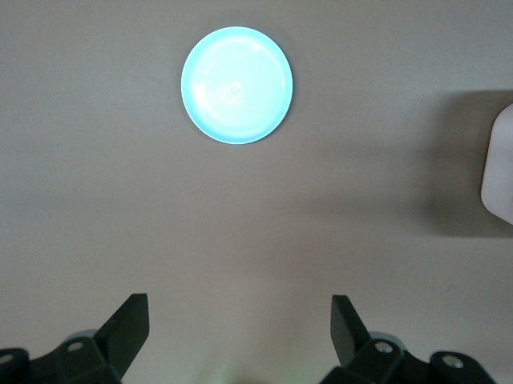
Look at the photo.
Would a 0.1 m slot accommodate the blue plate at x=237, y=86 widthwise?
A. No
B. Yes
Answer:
A
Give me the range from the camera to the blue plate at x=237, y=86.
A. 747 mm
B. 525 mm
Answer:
B
